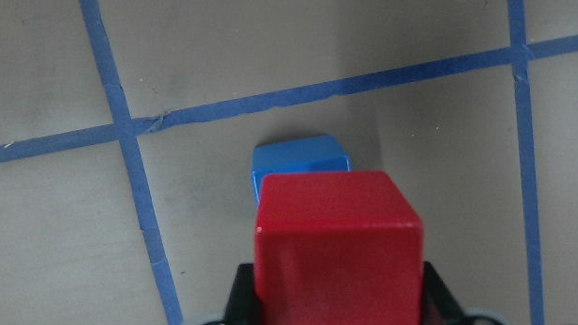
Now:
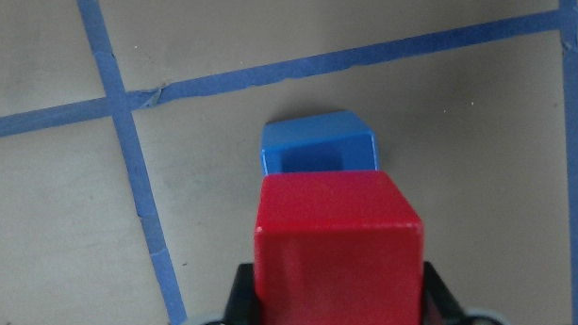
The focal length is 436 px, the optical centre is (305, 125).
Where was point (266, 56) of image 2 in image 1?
[256, 87]
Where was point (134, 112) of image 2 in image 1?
[138, 137]
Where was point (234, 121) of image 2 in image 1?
[227, 144]
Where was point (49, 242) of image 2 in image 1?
[59, 253]
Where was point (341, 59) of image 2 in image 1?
[322, 90]
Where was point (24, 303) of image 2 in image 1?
[34, 310]
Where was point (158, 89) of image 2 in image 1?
[161, 116]
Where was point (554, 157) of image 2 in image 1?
[510, 175]
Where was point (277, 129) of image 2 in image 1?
[266, 152]
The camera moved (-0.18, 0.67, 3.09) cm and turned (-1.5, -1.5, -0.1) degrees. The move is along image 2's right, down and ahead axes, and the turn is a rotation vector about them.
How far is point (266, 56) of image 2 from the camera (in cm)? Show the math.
In image 1: (256, 87)
Lens distortion: small
With the camera's turn undone = (256, 87) rotated by (1.5, 1.5, 0.1) degrees = (267, 76)
Disparity in y = 76 - 56 = 20 px
Pixels from centre = 76 - 125 = -49 px
Depth = (focal length * move down - pixels from centre * move ahead) / disparity = (436 * 0.67 - (-49) * 3.09) / 20 = (292.12 - (-151.41)) / 20 = 443.53 / 20 = 22.2 cm
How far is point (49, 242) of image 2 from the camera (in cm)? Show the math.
In image 1: (59, 253)
Lens distortion: small
With the camera's turn undone = (59, 253) rotated by (1.5, 1.5, 0.1) degrees = (75, 239)
Disparity in x = 75 - 49 = 26 px
Pixels from centre = 75 - 305 = -230 px
Depth = (focal length * move right - pixels from centre * move ahead) / disparity = (436 * (-0.18) - (-230) * 3.09) / 26 = (-78.48 - (-710.7)) / 26 = 632.22 / 26 = 24.3 cm
